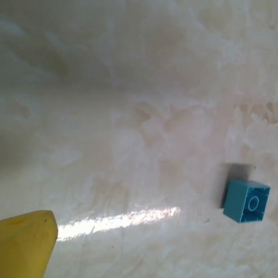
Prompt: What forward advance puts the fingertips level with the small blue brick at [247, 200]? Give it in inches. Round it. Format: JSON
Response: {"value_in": 3}

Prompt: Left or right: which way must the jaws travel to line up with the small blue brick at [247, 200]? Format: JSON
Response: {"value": "right"}

